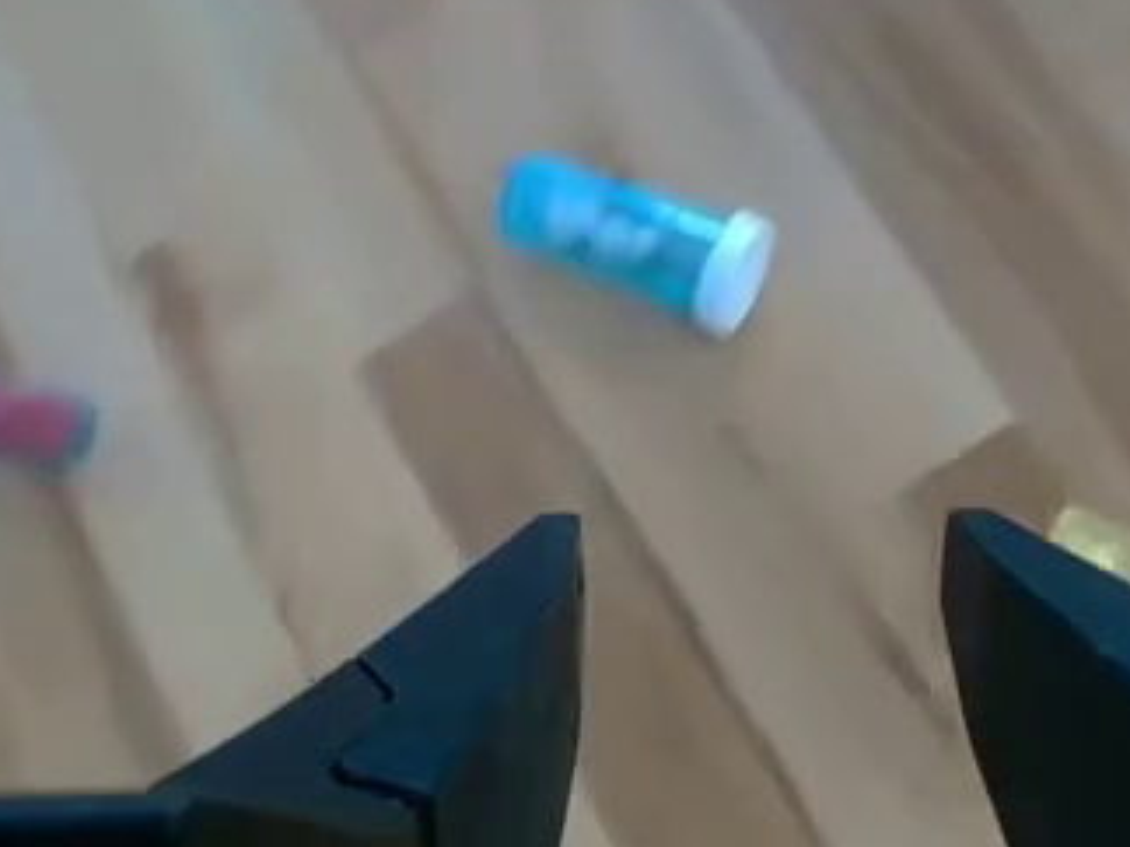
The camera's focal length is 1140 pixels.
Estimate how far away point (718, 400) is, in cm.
27.4
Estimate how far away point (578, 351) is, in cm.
28.3
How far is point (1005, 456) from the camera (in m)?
0.259
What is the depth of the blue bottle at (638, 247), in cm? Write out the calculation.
Physical size ≈ 6.7 cm
Edge pixels: (498, 208), (764, 282)
Size in the image = √((764 - 498)² + (282 - 208)²) = 276 px
Distance = focal length · physical size / size in the image = 1140 · 6.7 / 276 = 27.7 cm
